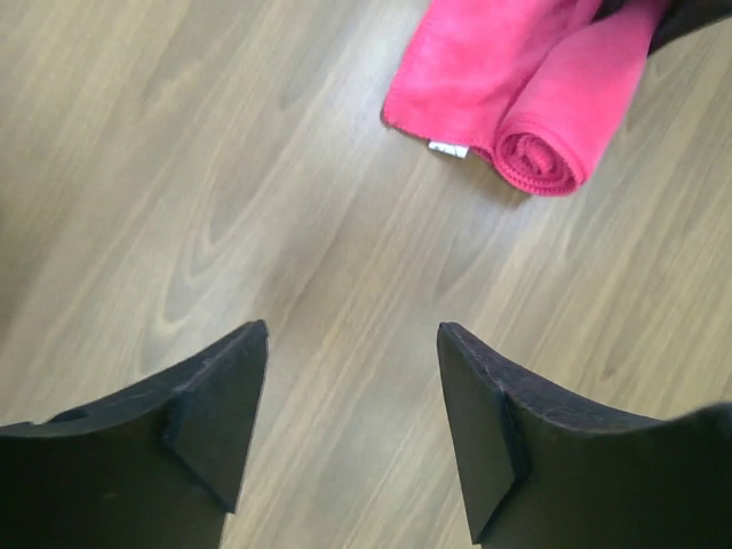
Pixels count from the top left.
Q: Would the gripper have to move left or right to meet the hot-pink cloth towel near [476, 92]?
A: Right.
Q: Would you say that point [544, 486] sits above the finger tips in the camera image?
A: No.
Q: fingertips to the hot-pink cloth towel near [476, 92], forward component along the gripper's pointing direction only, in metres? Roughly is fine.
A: About 0.20 metres.
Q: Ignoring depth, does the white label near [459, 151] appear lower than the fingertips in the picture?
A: No.
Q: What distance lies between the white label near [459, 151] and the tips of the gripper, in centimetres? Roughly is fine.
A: About 19 centimetres.
